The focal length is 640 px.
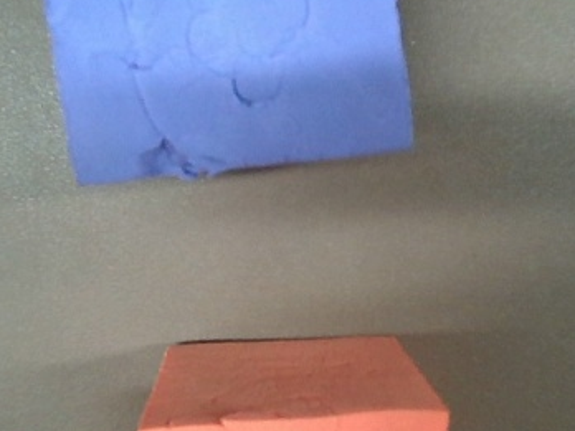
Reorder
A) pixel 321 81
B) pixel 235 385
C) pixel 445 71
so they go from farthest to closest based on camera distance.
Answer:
pixel 445 71, pixel 235 385, pixel 321 81

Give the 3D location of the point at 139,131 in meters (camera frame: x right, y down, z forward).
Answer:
(-0.025, -0.014, 0.113)

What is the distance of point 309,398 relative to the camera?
0.136 metres

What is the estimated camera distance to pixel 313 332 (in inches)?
6.97

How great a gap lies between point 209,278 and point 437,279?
0.205ft

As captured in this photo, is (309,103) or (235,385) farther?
(235,385)

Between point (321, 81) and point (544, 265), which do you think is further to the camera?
point (544, 265)

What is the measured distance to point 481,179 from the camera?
17.0cm

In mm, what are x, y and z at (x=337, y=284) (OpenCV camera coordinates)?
(14, 19, 175)

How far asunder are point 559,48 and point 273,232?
0.294ft

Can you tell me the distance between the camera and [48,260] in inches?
6.97

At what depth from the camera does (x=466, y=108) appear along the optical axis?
0.168 m

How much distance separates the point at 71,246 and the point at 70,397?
4.3 centimetres

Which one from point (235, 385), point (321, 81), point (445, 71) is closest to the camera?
point (321, 81)

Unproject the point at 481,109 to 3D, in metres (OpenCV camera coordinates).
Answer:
(0.052, -0.028, 0.168)

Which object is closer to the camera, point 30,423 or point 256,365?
point 256,365

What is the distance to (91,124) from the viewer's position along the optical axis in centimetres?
11.3

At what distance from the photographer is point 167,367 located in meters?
0.158

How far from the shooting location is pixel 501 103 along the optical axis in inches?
6.59

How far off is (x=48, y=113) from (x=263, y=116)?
0.274ft

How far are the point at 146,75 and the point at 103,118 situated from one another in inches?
0.41

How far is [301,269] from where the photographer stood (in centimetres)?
17.5

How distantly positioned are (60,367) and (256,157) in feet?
0.338
